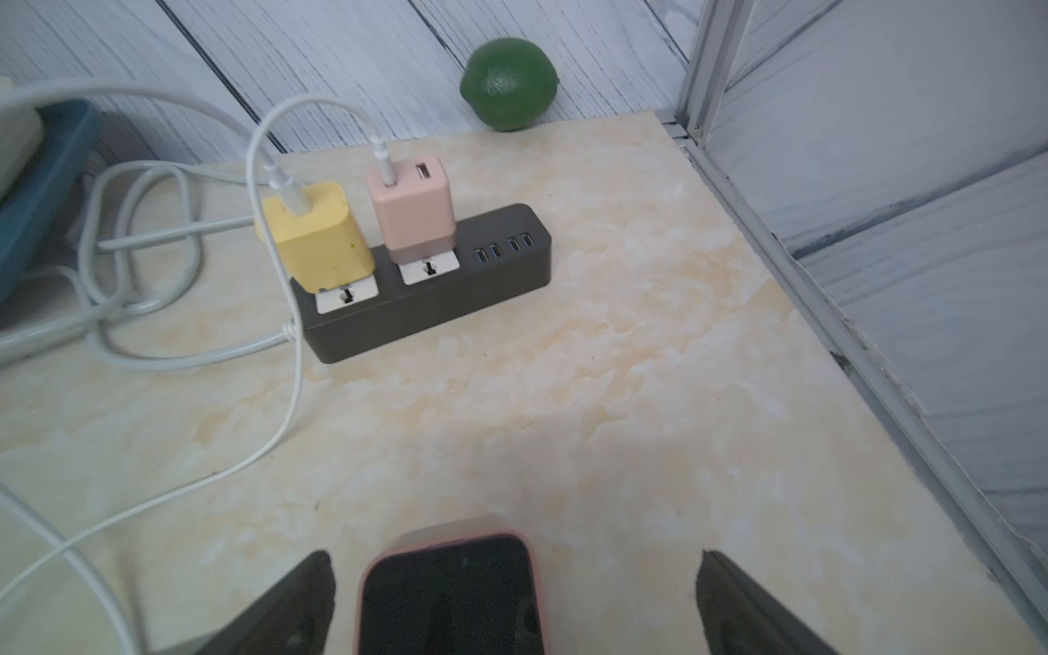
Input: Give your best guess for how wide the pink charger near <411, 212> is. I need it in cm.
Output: 3.9
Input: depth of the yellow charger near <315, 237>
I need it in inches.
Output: 6.6
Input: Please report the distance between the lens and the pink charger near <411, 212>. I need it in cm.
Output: 18.6
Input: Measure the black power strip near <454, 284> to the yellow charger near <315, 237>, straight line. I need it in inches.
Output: 2.8
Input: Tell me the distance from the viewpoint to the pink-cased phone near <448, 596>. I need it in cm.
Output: 14.5
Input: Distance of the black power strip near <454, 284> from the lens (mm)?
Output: 209
